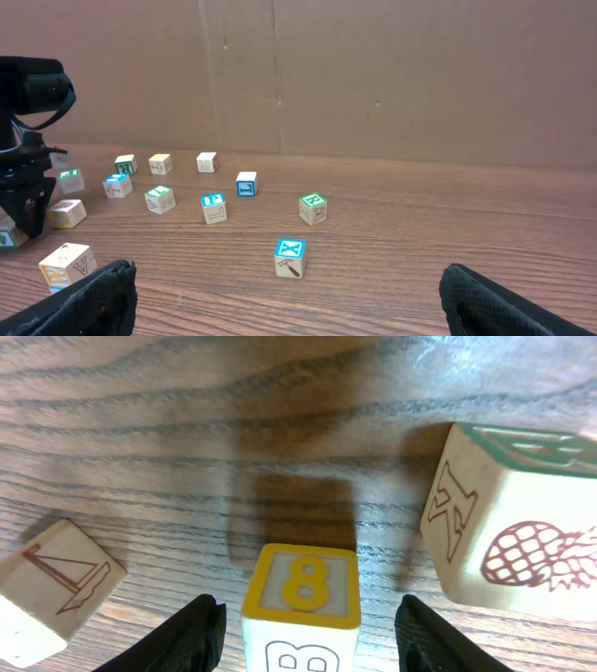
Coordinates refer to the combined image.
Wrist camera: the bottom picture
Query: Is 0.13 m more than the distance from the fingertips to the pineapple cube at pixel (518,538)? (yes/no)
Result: yes
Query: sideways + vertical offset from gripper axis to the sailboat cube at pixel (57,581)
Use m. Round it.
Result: left: 0.07 m, up: 0.01 m
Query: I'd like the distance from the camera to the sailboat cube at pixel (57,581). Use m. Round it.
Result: 0.09 m
